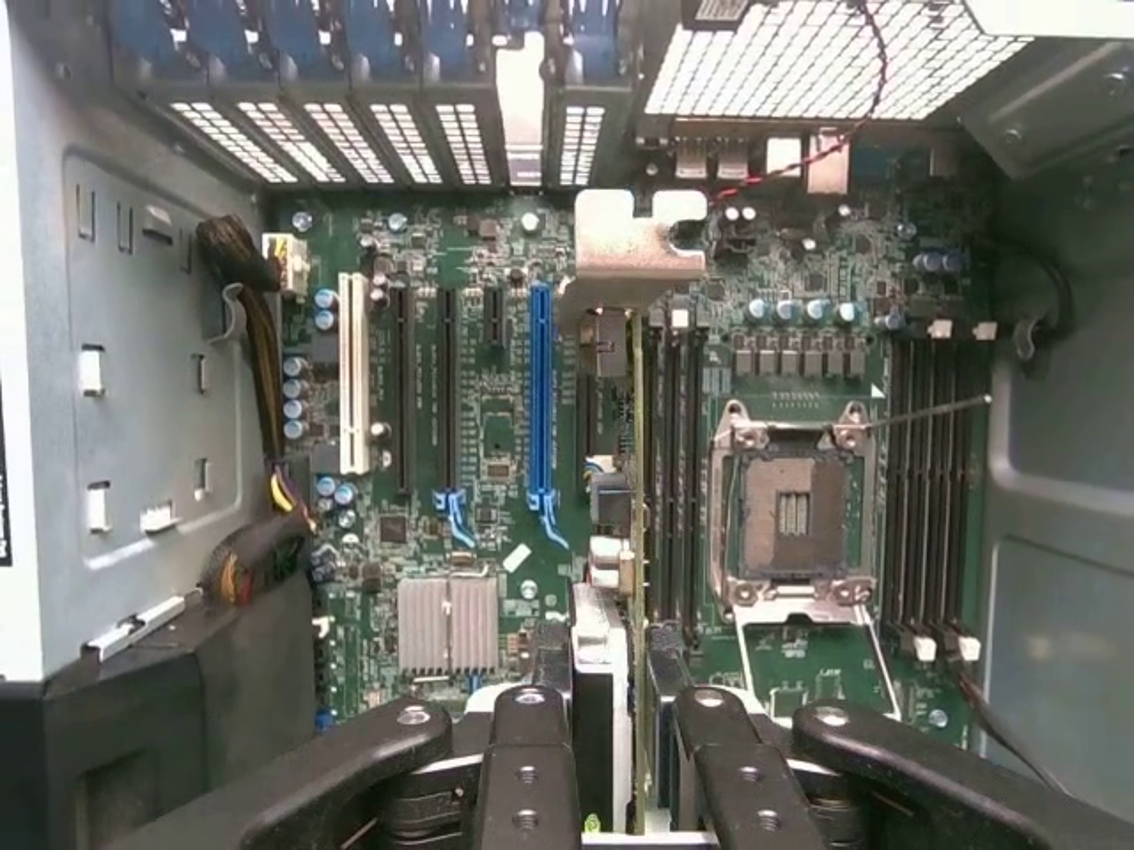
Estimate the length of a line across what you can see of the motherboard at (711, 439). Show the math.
Real span ≈ 31.6 cm
Edges: (287, 425), (982, 448)
Span in the image = √((982 − 287)² + (448 − 425)²) = 695 px
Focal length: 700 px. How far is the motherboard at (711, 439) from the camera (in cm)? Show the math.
Depth = focal length × real span / span in the image = 700 × 31.6 / 695 = 31.8 cm
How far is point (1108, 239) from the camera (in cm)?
25.8
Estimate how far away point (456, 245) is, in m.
0.31
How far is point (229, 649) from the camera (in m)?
0.22
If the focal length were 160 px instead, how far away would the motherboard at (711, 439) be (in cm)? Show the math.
Depth = focal length × real span / span in the image = 160 × 31.6 / 695 = 7.3 cm
